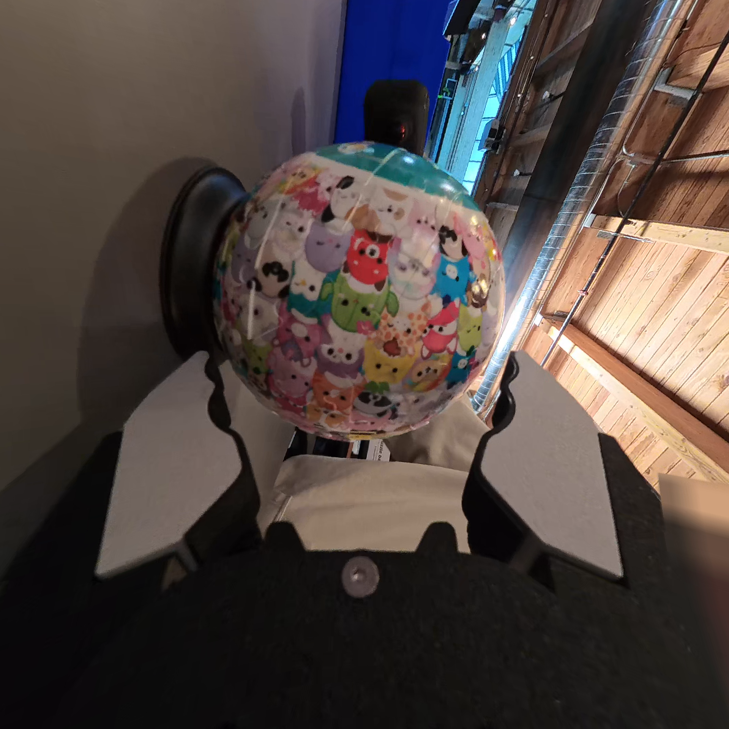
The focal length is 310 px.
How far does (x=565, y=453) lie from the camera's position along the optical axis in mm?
75

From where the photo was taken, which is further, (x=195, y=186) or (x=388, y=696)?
(x=195, y=186)

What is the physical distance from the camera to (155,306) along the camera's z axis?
4.17 inches

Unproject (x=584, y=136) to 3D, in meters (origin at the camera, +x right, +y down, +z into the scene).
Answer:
(2.401, -2.489, 3.344)

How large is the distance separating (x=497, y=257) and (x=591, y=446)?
0.234 feet

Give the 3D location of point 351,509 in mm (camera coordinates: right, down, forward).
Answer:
(-16, 185, 390)

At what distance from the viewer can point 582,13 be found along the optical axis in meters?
4.36

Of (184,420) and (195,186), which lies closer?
(184,420)

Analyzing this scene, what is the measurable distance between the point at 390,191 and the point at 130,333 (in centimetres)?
9.3

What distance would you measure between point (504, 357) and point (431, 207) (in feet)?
14.37

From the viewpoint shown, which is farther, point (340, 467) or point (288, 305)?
point (340, 467)

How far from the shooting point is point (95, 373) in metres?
0.09

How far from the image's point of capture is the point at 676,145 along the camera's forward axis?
9.828ft

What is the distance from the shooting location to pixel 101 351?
0.09 meters

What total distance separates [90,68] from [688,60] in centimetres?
461.9

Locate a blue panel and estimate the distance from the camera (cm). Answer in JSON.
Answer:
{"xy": [390, 59], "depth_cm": 30.3}

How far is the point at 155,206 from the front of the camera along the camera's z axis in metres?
0.10

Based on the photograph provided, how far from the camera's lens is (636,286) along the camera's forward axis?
124.15 inches
